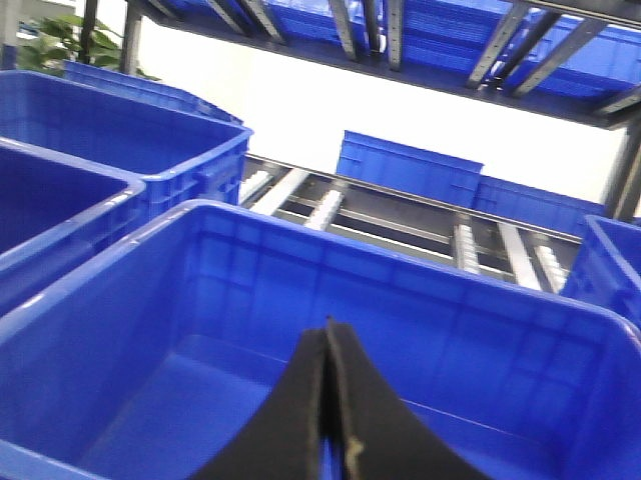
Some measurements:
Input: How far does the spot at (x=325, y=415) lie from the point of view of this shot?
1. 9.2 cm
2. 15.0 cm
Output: 1.
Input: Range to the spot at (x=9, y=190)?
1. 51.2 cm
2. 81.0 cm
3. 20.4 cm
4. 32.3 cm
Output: 1.
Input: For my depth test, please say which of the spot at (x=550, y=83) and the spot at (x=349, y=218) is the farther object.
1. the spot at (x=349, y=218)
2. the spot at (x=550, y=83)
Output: 2.
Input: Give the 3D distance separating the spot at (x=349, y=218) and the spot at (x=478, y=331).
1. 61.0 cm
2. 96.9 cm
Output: 1.
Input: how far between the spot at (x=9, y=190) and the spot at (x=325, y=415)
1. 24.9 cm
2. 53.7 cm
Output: 2.
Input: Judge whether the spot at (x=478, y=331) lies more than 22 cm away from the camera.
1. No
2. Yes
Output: 2.
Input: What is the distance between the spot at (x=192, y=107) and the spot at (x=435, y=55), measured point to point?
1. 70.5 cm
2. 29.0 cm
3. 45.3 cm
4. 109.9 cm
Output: 1.
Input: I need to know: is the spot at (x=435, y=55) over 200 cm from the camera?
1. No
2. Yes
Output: 1.
